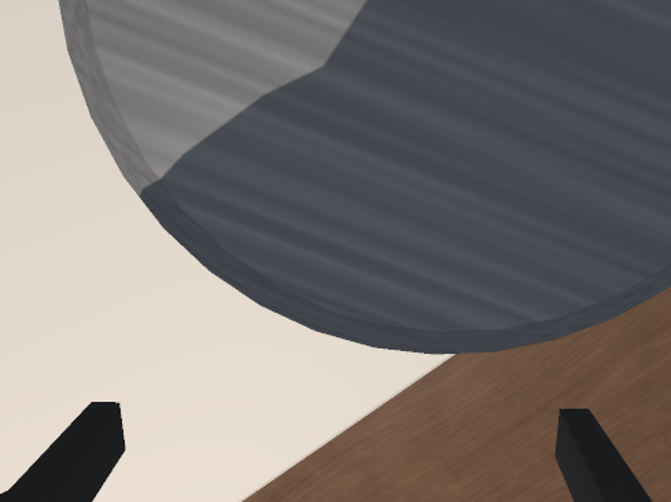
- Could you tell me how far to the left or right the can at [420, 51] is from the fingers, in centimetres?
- 1.2 cm right
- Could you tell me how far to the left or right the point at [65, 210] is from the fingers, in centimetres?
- 9.2 cm left
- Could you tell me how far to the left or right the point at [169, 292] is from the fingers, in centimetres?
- 6.1 cm left
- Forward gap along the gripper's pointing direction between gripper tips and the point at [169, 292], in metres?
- 0.054 m
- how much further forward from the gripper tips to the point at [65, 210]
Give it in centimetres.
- 5.5 cm
